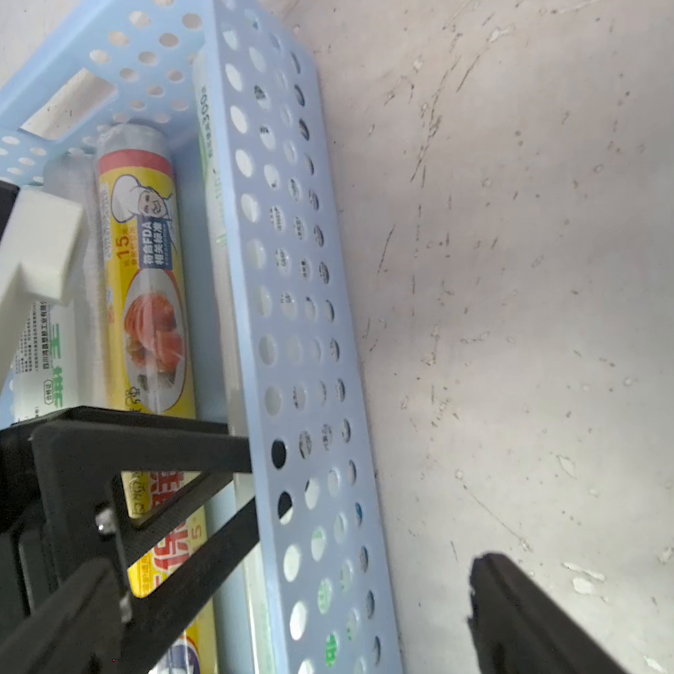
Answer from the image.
Is the gripper to the left of the light-blue basket seen at column 173, row 6 in the image? Yes or no? No.
Suppose you drive the end effector forward by 8 inches. Would you still come up short of the light-blue basket seen at column 173, row 6? Yes or no? No.
